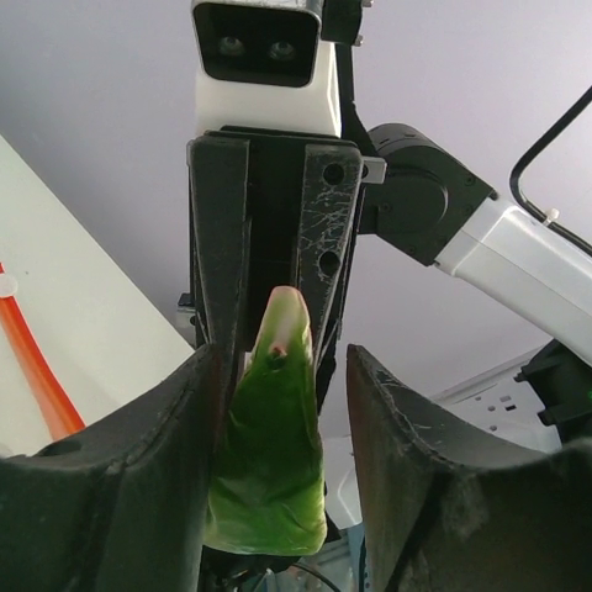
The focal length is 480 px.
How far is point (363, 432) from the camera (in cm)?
11.6
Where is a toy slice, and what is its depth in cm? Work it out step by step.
Location: (268, 475)
Endpoints: (263, 554), (275, 288)
Span in pixels = √((275 - 263)² + (554 - 288)²) = 266 px
Real span ≈ 7.1 cm
Distance = focal length · real span / span in pixels = 480 · 7.1 / 266 = 12.8 cm
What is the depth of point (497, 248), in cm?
28.7
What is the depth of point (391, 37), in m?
0.496
